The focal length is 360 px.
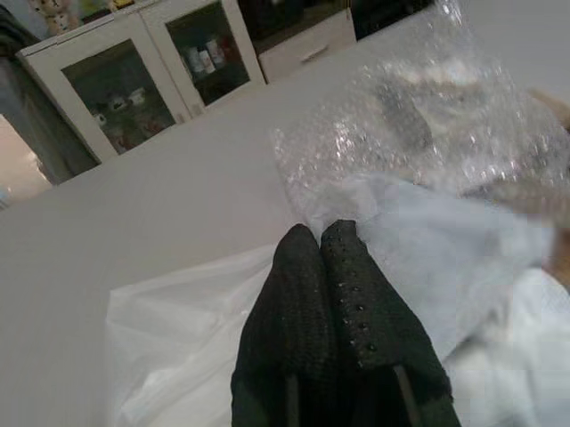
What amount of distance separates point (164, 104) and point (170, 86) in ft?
0.196

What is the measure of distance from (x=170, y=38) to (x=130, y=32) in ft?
0.383

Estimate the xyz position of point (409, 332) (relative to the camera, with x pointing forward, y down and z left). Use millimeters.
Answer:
(61, 20, -20)

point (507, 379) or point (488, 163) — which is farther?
point (488, 163)

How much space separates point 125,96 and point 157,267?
964 mm

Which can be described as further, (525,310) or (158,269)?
(158,269)

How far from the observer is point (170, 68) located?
3.673ft

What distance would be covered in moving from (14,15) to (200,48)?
533 millimetres

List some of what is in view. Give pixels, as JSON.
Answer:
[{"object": "plastic sheet", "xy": [188, 321]}]

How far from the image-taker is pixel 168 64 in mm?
1112

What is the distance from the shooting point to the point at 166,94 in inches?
44.98

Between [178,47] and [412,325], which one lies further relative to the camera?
[178,47]

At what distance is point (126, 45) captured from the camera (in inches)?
40.62

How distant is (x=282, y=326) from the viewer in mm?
61

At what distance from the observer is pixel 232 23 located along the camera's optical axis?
46.73 inches

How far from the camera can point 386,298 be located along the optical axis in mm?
65

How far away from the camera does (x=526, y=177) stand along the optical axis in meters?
0.186

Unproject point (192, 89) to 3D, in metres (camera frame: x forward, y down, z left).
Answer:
(1.180, -0.402, 0.312)
